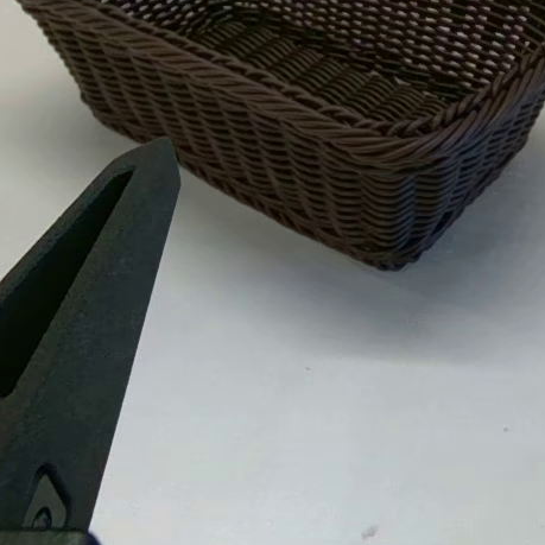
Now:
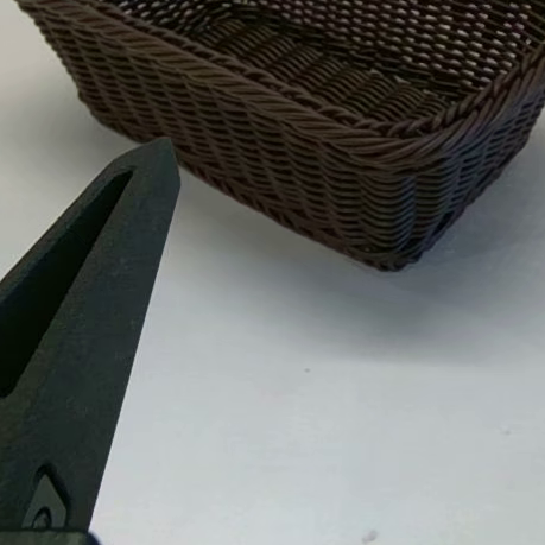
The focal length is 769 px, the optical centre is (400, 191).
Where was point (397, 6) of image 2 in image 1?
[397, 8]
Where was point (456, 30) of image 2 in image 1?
[455, 32]
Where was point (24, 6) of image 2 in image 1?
[27, 7]
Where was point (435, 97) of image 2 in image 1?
[434, 99]
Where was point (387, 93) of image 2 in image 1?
[387, 94]
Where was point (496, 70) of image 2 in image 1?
[495, 72]
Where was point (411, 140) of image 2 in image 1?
[410, 140]
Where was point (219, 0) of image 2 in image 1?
[220, 2]
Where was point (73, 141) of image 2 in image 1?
[74, 142]
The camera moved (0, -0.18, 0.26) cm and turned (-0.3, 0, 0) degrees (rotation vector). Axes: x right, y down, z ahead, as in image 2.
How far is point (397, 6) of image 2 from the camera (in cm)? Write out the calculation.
Match in image 1: (397, 8)
Lens distortion: small
With the camera's turn undone = (397, 8) rotated by (0.3, 0, 0) degrees = (397, 4)
Shift in y = 4 - 6 = -2 px, too small to triangulate
Estimated depth ≈ 47.9 cm
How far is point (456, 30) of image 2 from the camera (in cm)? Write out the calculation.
Match in image 1: (455, 32)
Lens distortion: small
With the camera's turn undone = (455, 32) rotated by (0.3, 0, 0) degrees = (455, 28)
Shift in y = 28 - 30 = -2 px, too small to triangulate
Estimated depth ≈ 46.0 cm
